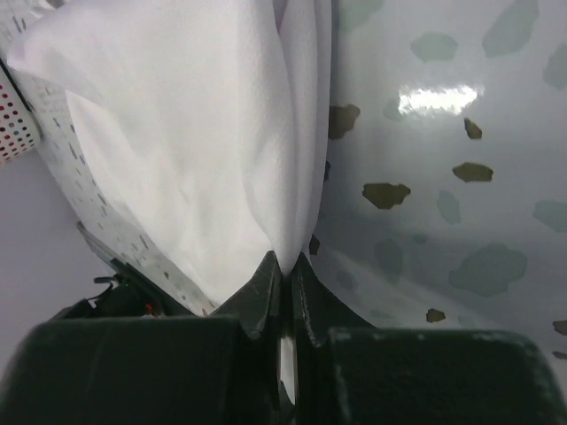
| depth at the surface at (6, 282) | 26.1 inches |
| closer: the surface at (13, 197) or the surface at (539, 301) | The surface at (539, 301) |
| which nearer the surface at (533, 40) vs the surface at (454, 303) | The surface at (533, 40) |
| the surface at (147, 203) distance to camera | 8.4 inches |
